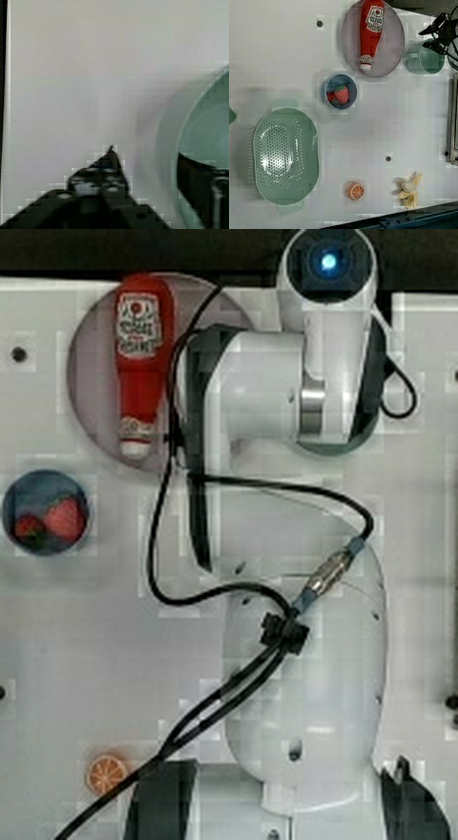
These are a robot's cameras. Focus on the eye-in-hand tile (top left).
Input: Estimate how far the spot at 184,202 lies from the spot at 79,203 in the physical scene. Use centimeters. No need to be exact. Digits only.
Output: 9
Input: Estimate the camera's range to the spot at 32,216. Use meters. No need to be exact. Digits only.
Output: 0.09
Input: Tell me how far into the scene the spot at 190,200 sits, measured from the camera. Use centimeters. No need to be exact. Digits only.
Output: 15
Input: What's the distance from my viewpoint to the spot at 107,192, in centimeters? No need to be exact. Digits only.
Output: 11
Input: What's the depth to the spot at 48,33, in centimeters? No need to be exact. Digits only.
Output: 18
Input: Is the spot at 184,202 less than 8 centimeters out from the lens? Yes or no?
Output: no
